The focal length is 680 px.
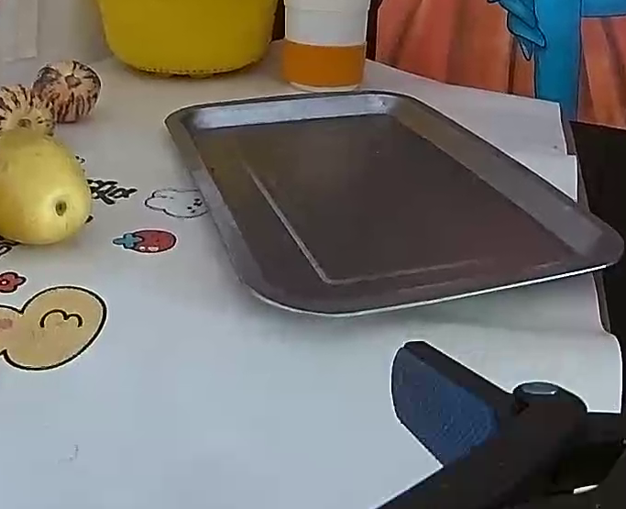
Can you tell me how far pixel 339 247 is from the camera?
0.35 metres

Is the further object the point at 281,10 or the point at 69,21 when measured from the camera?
the point at 281,10

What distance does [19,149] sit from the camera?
30.6 centimetres

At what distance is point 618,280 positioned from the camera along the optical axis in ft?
3.32

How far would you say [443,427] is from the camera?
11.1 cm

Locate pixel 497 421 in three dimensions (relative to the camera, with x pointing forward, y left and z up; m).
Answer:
(0.094, -0.027, -0.024)

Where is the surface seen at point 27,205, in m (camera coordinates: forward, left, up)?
(0.300, 0.133, 0.022)

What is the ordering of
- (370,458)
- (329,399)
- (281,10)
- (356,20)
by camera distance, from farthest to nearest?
(281,10) → (356,20) → (329,399) → (370,458)

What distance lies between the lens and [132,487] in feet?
0.65

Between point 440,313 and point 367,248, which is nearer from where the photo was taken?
point 440,313

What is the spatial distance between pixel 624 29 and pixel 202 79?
0.61 metres

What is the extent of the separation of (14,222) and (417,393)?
0.24 metres

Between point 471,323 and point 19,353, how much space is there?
190mm

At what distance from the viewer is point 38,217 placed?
30.2 centimetres

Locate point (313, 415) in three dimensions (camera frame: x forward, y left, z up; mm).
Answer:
(238, -2, -57)

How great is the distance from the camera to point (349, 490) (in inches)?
8.18

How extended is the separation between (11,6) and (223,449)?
49.3 centimetres

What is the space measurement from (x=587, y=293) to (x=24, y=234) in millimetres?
279

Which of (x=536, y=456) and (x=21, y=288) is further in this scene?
(x=21, y=288)

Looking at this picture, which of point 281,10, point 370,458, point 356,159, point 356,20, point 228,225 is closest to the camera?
point 370,458

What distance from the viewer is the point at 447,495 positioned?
0.229 feet

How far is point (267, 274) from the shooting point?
310 mm

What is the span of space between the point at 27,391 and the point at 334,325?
12.7cm
